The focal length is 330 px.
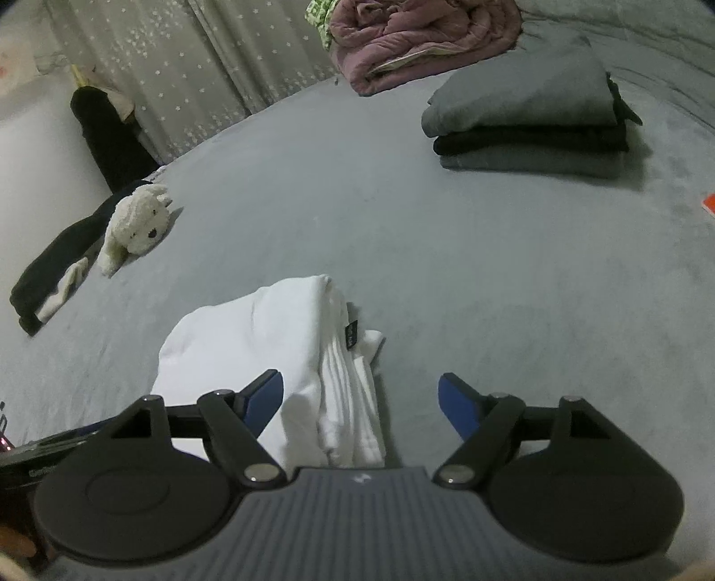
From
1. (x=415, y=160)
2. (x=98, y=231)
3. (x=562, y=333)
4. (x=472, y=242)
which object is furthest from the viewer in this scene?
(x=98, y=231)

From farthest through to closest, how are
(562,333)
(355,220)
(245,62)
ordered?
(245,62) → (355,220) → (562,333)

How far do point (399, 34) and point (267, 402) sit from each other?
0.857 metres

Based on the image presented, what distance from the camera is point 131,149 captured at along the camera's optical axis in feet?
6.374

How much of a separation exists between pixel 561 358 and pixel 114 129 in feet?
9.259

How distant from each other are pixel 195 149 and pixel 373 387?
1.481 meters

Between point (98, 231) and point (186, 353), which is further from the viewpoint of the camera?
point (98, 231)

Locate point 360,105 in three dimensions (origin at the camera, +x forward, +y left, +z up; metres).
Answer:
(0.660, -0.001, 0.429)

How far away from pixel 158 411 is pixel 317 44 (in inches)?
95.83

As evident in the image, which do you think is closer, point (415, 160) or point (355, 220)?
point (355, 220)

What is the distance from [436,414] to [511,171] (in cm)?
25.4

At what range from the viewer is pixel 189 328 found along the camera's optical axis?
0.248m

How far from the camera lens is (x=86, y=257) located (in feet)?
2.553

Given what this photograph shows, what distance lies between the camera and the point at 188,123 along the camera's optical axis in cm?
199.6

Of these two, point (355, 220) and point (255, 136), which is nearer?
point (355, 220)

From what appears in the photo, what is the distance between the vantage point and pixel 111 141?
5.790 feet

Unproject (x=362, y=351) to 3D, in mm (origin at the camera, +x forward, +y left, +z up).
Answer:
(215, -1, -36)

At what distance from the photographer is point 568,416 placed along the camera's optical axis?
0.070 metres

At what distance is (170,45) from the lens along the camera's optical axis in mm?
1537

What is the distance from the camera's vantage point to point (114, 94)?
1.626 meters

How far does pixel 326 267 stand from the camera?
303 mm

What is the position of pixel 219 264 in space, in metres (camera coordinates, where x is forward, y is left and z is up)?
(0.394, 0.178, 0.041)

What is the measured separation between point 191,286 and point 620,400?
1.452 ft
